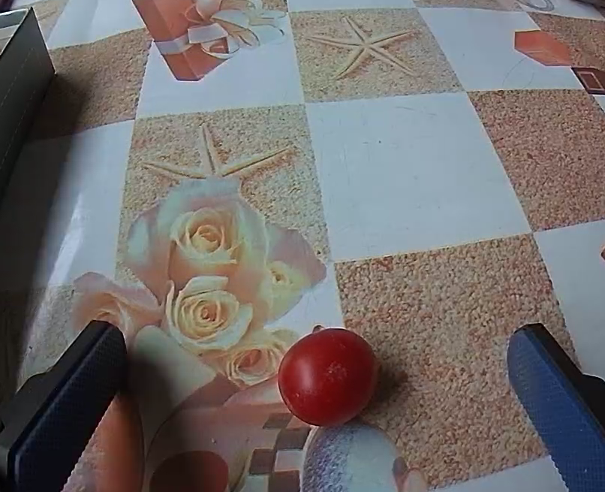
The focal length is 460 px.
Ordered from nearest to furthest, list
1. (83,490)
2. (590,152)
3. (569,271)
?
(83,490) < (569,271) < (590,152)

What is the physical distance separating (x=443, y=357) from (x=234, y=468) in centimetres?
6.0

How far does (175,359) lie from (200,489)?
0.035 m

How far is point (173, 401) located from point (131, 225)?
57 mm

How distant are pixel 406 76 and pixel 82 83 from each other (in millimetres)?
139

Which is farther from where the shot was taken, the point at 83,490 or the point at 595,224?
the point at 595,224

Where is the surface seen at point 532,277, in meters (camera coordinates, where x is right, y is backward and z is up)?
(0.068, -0.126, -0.011)

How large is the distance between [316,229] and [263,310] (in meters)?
0.030

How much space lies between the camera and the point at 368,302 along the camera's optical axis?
0.412ft

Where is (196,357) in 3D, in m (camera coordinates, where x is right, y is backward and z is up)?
(-0.028, -0.118, -0.030)

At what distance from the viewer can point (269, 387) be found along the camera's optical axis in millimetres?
114

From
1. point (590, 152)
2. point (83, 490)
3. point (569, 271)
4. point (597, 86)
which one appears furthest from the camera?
point (597, 86)

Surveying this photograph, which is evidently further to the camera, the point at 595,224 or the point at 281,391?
the point at 595,224

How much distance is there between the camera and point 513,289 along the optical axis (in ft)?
0.410

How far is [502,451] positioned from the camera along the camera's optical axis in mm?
102

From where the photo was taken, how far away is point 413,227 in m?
0.137

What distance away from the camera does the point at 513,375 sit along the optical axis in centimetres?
10.9

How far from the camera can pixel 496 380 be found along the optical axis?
11.2 cm

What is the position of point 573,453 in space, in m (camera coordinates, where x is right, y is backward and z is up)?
(0.051, -0.072, -0.042)

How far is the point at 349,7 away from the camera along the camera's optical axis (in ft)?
0.663

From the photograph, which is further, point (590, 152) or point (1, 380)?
point (590, 152)

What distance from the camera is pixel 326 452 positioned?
0.345ft

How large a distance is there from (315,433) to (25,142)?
15.3 centimetres
